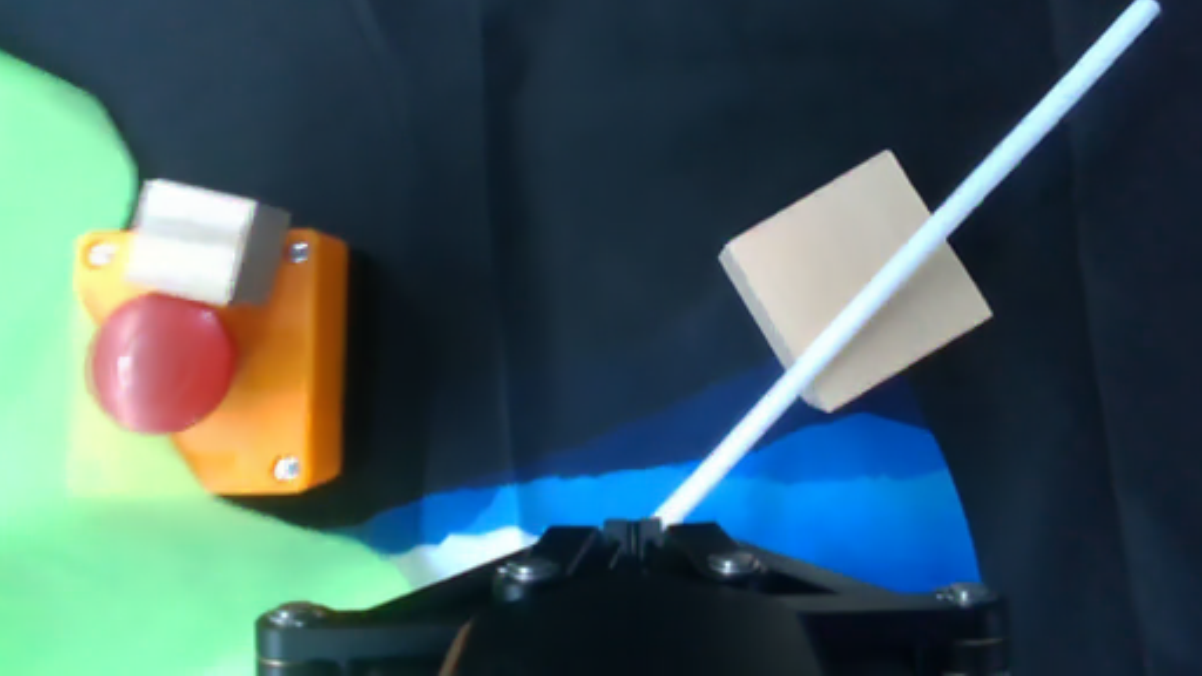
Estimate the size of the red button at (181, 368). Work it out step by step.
Actual span ≈ 3.8 cm
Opposite edges: (91, 351), (232, 379)
Span in pixels = √((232 - 91)² + (379 - 351)²) = 144 px
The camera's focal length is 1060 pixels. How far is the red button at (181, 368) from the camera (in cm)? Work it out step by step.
Depth = focal length · actual span / span in pixels = 1060 · 3.8 / 144 = 28.0 cm
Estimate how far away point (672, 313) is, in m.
0.379
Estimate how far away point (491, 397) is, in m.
0.375
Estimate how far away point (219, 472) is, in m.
0.312
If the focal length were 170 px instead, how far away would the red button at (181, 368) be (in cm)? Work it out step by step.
Depth = focal length · actual span / span in pixels = 170 · 3.8 / 144 = 4.5 cm
